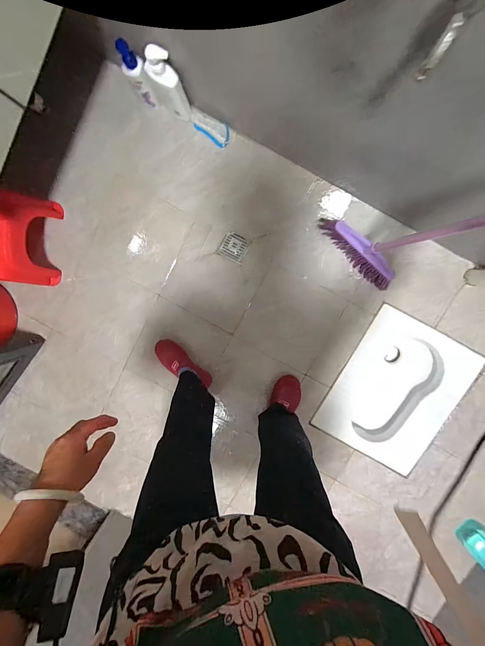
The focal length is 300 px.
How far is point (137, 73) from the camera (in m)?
0.85
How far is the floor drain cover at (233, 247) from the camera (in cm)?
108.0
